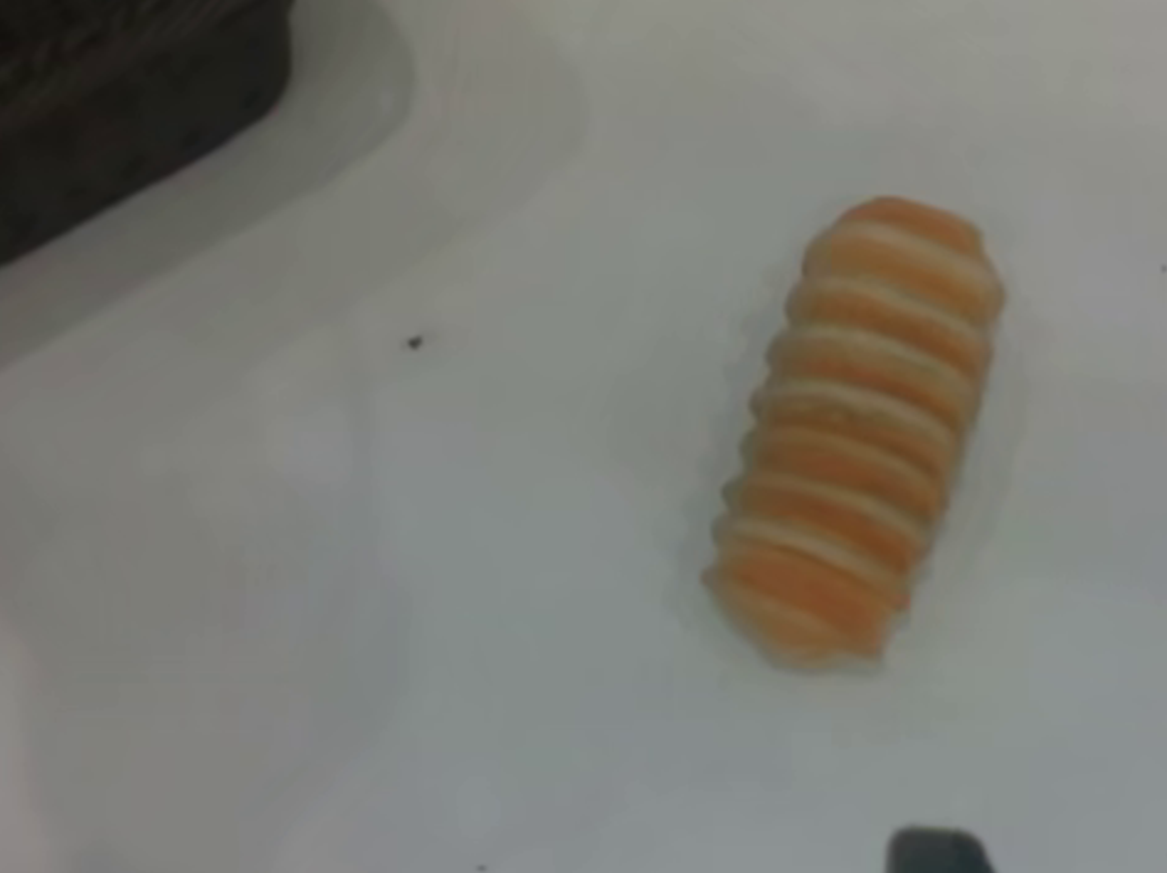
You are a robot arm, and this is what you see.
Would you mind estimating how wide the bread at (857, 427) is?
Approximately 6.1 cm
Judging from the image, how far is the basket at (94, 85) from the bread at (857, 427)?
Approximately 25.0 cm
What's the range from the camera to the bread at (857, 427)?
Approximately 41.8 cm
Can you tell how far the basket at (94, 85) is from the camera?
Approximately 45.2 cm
